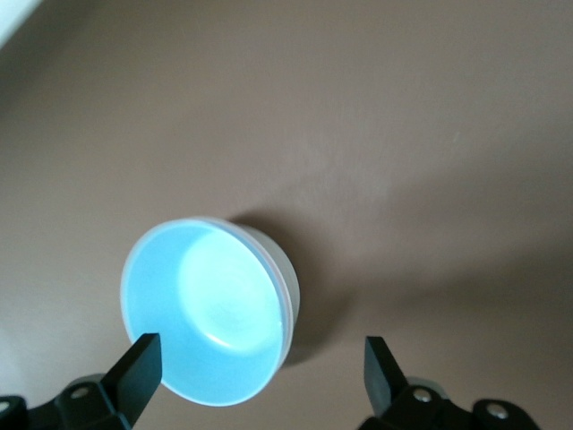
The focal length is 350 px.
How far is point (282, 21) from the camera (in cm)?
23.7
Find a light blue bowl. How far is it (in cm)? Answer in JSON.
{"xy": [209, 284], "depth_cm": 26.0}
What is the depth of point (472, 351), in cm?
21.2
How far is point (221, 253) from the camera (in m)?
0.254
